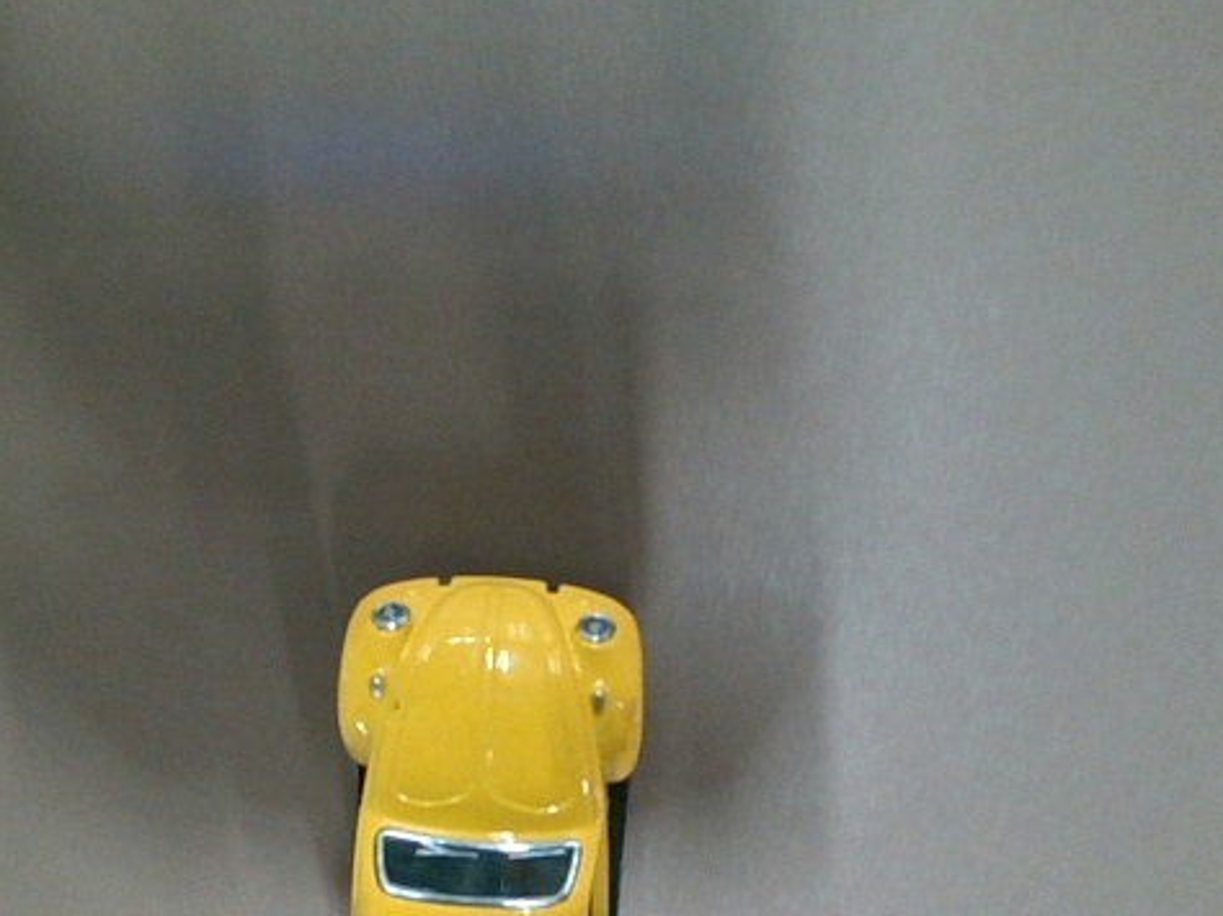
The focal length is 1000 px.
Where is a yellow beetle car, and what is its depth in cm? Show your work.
Location: (491, 690)
Edge pixels: (354, 873), (612, 873)
Span in the image = 612 - 354 = 258 px
Physical span ≈ 3.7 cm
Depth = focal length * physical span / span in the image = 1000 * 3.7 / 258 = 14.3 cm
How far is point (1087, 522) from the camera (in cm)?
15.3
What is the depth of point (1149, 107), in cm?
13.8
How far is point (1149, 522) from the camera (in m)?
0.152
